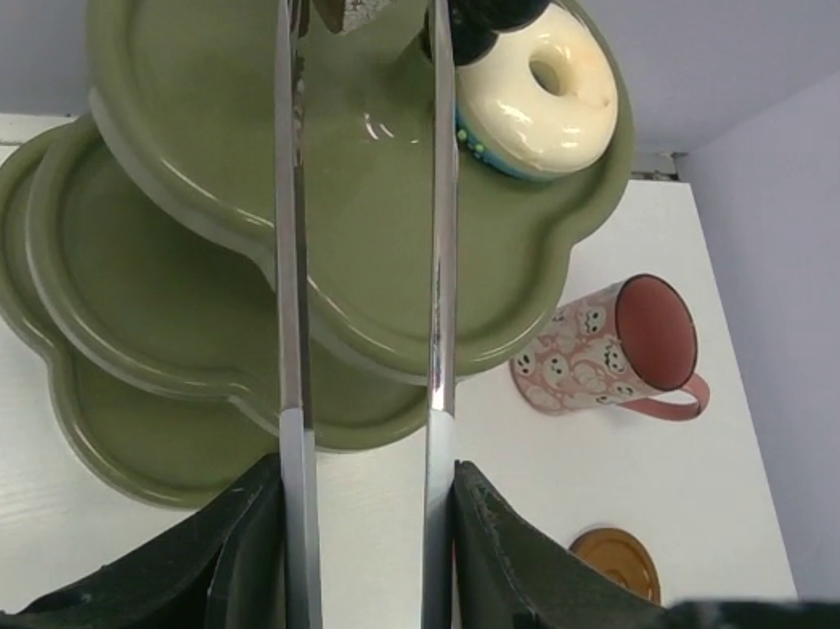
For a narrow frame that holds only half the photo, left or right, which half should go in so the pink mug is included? Right.
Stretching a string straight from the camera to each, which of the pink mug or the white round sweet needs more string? The pink mug.
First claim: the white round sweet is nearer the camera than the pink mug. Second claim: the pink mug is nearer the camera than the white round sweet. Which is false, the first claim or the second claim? The second claim.
